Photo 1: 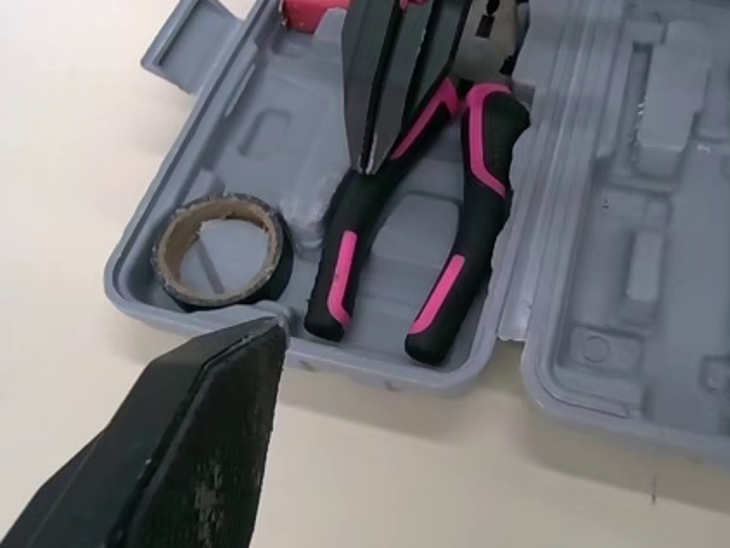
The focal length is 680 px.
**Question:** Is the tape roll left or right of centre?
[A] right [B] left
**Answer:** B

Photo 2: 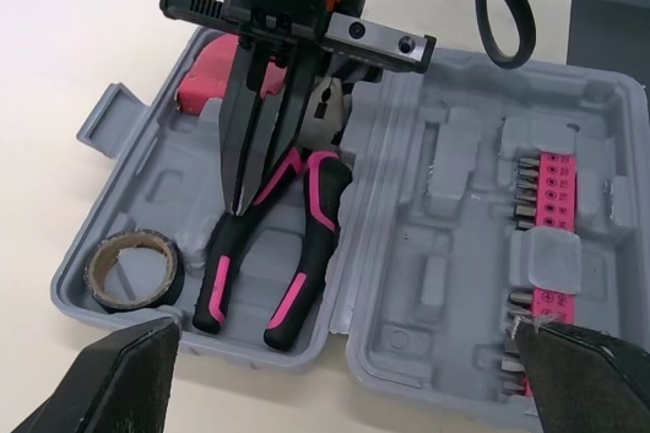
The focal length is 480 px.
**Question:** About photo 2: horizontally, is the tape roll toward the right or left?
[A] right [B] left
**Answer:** B

